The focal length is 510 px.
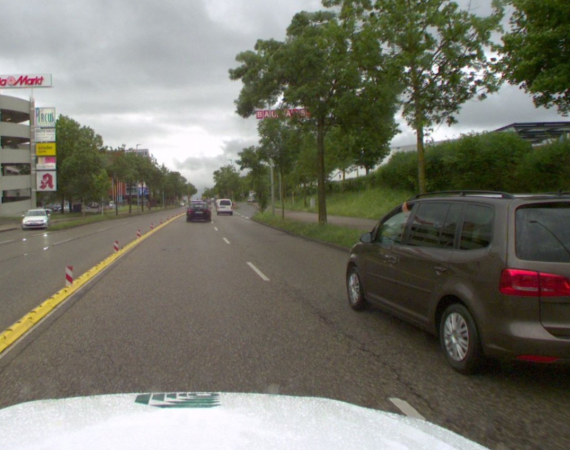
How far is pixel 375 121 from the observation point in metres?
24.7

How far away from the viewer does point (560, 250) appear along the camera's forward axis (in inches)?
158

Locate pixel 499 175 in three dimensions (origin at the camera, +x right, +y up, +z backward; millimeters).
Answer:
(9672, 2409, -27083)

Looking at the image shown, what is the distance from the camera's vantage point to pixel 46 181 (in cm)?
5562

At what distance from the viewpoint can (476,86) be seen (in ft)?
49.9

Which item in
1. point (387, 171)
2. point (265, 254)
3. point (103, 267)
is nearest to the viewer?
point (103, 267)

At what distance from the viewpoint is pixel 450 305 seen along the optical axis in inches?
202

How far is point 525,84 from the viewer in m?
27.2

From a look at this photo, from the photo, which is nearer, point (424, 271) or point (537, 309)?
point (537, 309)

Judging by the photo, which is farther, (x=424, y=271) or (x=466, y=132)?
(x=466, y=132)

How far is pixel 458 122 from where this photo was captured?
15.8 m

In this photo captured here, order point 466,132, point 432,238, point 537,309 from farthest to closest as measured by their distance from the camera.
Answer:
point 466,132 → point 432,238 → point 537,309

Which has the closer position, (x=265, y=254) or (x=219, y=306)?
(x=219, y=306)

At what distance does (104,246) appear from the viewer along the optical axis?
1724cm

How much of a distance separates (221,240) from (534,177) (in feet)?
47.5

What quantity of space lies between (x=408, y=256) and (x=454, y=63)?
10.3m

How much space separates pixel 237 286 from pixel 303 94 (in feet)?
37.6

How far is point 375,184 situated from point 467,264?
43910 millimetres

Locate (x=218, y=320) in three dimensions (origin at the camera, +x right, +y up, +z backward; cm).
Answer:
(-89, -120, -657)

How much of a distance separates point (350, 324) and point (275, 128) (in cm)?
2622

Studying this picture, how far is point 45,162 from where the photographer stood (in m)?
55.6

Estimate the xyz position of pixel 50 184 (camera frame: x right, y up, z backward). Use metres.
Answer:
(-27.48, 4.62, -55.70)

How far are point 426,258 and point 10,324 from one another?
491cm
